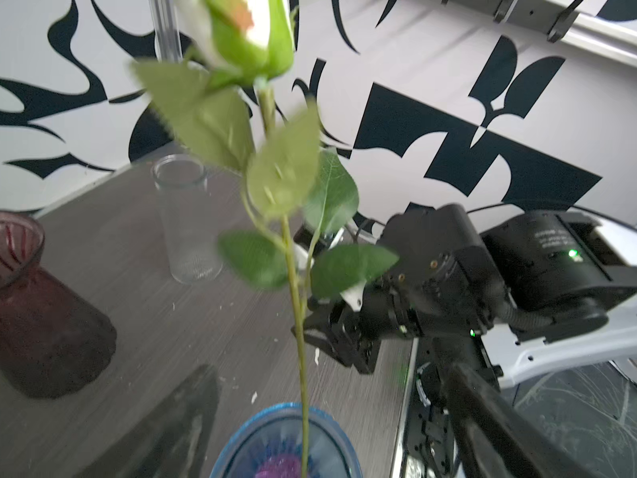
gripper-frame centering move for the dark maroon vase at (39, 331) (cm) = left by 29.8; down by 12.4
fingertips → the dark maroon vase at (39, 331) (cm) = 35.1
